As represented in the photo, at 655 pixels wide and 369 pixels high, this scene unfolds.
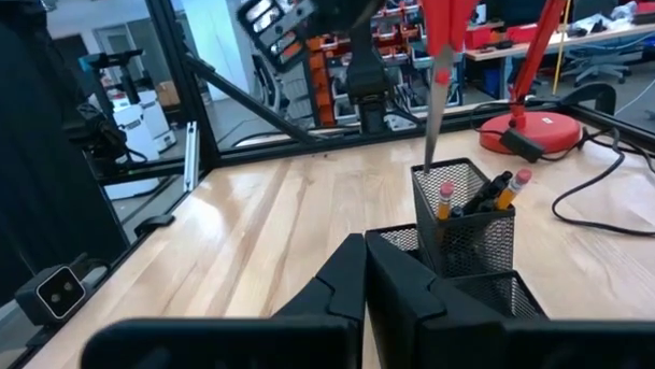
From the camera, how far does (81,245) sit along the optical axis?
1.939 metres

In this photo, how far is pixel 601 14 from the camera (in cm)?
222.6

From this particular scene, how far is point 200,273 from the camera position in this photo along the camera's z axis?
413 millimetres

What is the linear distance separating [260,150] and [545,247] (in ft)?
1.896

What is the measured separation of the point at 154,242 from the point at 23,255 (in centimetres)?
198.3

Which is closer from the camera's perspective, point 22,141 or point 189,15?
point 22,141

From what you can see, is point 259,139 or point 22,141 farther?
point 22,141

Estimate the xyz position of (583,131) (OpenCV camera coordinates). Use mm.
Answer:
(399, -82, 536)

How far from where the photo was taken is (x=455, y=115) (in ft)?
2.418

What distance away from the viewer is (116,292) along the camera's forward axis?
41.0 centimetres

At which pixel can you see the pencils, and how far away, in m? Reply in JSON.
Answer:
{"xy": [506, 195], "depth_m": 0.233}

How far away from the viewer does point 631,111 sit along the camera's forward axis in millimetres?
2835

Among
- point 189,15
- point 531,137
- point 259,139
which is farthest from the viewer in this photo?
point 189,15

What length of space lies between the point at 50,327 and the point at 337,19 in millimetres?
420

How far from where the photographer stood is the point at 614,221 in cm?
36.5

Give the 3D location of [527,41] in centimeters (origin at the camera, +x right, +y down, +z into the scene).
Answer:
(129.2, -92.4, 222.8)

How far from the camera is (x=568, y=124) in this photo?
1.839 feet

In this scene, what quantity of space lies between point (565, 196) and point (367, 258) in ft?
1.442
